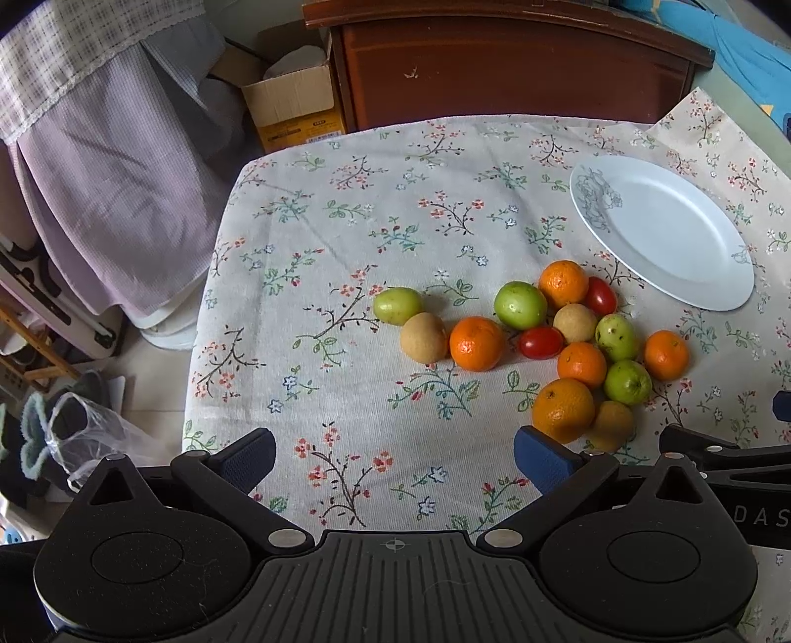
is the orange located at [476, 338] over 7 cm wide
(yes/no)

no

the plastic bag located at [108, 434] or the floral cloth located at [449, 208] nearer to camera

floral cloth

